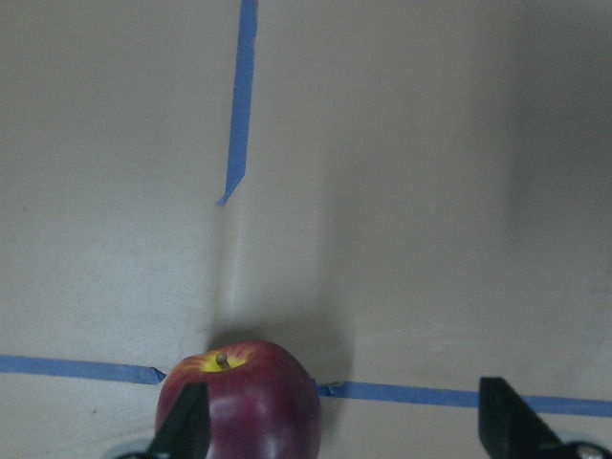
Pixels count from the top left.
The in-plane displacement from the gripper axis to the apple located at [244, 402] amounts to 4 cm to the left and 2 cm down.
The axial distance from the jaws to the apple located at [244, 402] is 3 cm.
